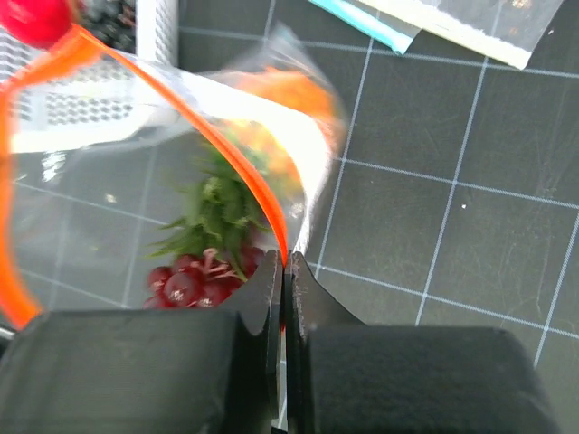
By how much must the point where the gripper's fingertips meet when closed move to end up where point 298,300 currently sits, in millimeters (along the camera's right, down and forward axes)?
(5, 4, -59)

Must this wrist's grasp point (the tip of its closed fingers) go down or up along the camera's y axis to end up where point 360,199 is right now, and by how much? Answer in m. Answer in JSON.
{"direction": "up", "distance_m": 0.035}

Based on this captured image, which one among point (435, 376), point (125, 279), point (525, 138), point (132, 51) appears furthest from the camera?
point (125, 279)

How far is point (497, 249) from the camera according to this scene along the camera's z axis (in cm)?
31.6

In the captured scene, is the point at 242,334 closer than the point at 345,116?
Yes

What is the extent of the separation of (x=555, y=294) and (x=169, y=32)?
0.428 metres

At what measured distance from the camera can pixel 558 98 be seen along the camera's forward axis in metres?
0.302

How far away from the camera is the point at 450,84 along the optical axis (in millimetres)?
324

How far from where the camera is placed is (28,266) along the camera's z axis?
17.75 inches

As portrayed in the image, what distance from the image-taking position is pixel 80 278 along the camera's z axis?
0.431m

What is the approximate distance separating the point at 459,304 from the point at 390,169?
140mm

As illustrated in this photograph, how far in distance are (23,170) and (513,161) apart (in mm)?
557

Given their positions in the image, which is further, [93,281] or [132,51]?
[93,281]

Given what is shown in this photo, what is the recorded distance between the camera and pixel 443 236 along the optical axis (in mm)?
327

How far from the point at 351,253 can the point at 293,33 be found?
23.1cm

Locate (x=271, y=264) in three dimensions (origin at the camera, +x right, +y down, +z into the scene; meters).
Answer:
(-0.007, 0.017, 0.122)

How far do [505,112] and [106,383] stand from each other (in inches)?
14.40

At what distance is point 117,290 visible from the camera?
418 millimetres

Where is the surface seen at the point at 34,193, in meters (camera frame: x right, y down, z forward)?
(-0.325, -0.030, 0.445)

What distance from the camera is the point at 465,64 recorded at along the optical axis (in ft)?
1.049

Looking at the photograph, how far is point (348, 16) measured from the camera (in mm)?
343

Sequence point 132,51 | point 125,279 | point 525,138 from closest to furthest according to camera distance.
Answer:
point 525,138 < point 132,51 < point 125,279

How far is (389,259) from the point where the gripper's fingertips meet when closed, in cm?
21.5

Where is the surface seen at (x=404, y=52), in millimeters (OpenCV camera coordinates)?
(108, -155, 333)

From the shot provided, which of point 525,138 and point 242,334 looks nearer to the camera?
point 242,334

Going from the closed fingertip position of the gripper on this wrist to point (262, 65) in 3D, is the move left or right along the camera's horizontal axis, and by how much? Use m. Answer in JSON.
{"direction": "left", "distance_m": 0.026}
